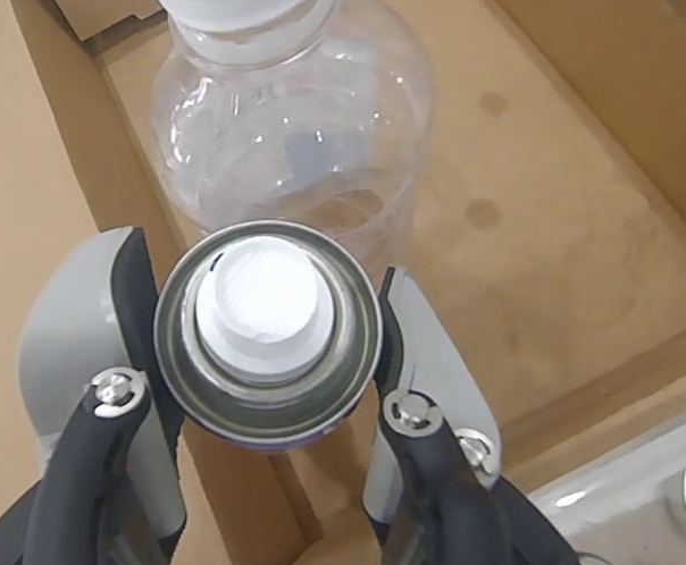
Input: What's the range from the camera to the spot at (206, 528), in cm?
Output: ~16 centimetres.
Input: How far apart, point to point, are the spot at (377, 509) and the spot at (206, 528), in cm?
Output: ~9 centimetres.
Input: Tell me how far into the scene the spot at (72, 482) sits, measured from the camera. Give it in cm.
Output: ~8 centimetres.
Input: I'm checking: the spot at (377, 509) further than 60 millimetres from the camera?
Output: Yes.
